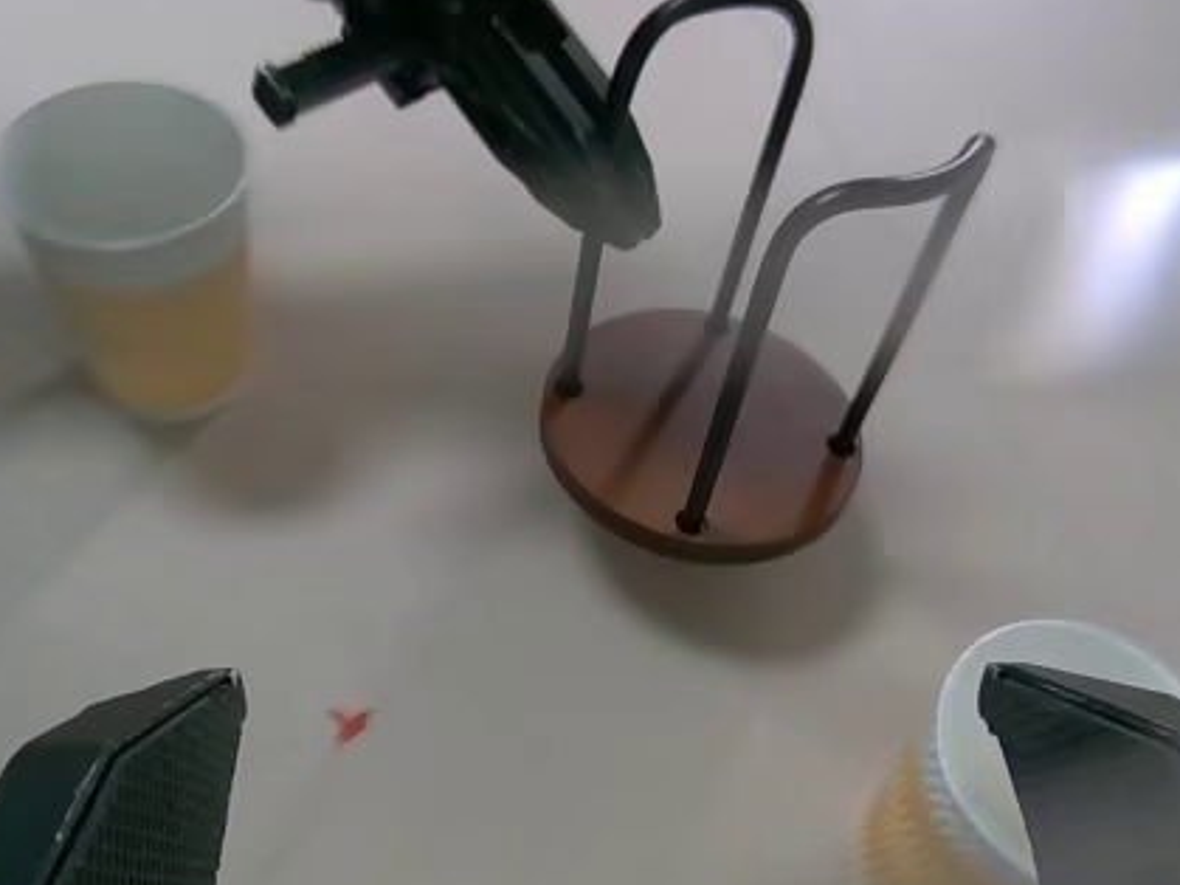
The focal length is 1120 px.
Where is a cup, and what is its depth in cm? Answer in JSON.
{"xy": [125, 176], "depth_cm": 35.3}
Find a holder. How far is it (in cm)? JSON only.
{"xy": [632, 443], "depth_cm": 38.8}
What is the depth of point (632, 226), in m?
0.322
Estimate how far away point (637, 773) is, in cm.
33.7
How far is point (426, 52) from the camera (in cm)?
29.0
